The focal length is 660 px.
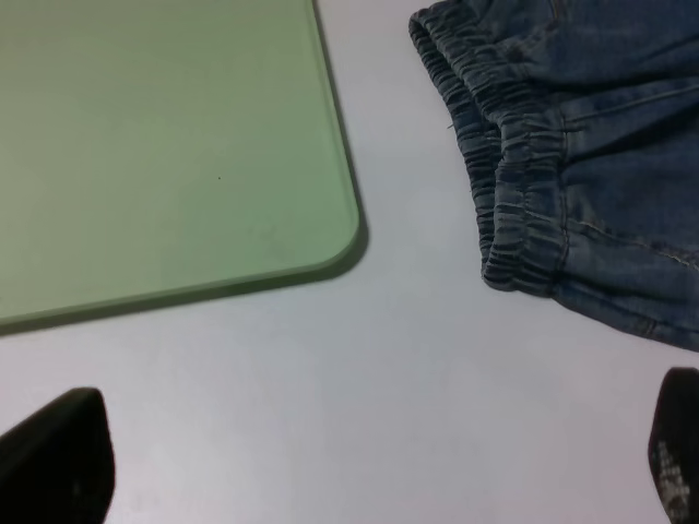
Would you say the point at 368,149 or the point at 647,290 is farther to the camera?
the point at 368,149

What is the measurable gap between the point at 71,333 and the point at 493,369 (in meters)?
0.24

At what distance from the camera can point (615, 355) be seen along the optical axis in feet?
1.23

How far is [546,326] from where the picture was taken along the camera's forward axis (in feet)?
1.27

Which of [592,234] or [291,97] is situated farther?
[291,97]

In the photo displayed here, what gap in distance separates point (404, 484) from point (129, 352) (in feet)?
0.57

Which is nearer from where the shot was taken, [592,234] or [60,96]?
[592,234]

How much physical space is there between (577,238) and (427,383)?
0.12 m

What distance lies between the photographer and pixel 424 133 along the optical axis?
1.519ft

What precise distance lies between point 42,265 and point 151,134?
0.382 ft

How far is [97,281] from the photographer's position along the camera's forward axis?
0.41 meters

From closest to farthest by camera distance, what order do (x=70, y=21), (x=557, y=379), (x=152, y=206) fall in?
(x=557, y=379)
(x=152, y=206)
(x=70, y=21)

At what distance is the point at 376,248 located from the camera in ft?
1.37

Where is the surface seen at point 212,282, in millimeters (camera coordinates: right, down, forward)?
(-84, 13, 406)

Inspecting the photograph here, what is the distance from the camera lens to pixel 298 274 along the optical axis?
409 mm

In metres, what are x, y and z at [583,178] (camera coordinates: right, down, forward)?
(0.142, -0.050, 0.407)

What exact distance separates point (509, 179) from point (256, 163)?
169 mm

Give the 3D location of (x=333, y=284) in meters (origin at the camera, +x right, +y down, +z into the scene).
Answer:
(-0.010, 0.015, 0.405)

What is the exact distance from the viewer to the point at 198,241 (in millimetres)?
421

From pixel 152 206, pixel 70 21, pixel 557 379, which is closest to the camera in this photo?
pixel 557 379

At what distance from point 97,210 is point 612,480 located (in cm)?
34.5

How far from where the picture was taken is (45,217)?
435 mm

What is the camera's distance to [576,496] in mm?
338
